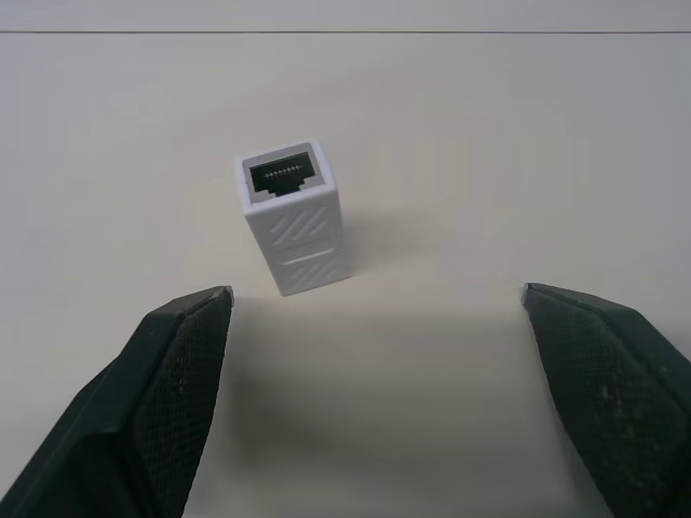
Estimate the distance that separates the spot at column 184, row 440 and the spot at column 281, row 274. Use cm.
Somewhere around 4.3cm.
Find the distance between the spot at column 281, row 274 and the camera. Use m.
0.102m or so.
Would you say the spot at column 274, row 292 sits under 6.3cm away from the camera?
no
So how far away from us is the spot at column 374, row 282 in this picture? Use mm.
Close to 110mm.
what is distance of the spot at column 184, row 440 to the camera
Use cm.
7.1cm.
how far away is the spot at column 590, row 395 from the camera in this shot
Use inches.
The depth is 2.9in.
